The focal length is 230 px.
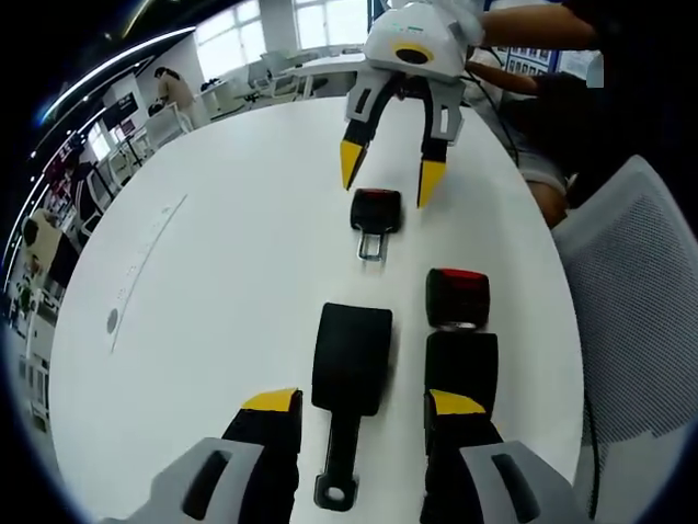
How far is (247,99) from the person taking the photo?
2.627 meters

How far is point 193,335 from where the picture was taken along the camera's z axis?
19.3cm

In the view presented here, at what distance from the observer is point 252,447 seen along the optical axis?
5.3cm

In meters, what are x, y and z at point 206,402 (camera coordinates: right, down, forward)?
(-0.135, 0.126, 0.155)

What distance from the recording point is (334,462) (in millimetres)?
118

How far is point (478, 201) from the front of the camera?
26.0cm

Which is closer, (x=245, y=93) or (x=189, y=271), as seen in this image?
(x=189, y=271)

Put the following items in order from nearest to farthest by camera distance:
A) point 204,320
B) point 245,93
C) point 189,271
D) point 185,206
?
point 204,320, point 189,271, point 185,206, point 245,93

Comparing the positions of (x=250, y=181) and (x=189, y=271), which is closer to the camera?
(x=189, y=271)

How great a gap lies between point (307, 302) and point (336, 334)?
5.9 centimetres

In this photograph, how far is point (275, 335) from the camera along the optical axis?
0.189 metres

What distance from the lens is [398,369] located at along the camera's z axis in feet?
0.541

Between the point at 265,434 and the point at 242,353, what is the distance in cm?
13.7

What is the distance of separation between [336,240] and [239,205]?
0.161 metres

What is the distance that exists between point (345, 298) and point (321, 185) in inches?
6.49

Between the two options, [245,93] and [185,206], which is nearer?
[185,206]

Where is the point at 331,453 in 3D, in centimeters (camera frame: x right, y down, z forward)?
(-1.4, 13.4, 12.2)

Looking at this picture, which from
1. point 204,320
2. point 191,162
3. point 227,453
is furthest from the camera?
point 191,162

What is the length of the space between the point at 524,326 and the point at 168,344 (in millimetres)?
374

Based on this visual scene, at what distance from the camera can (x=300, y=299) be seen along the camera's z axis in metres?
0.206

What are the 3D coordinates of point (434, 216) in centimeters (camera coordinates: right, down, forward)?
(9.7, -5.3, 24.9)

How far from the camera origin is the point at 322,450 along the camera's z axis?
0.436ft

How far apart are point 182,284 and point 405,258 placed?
0.858 feet
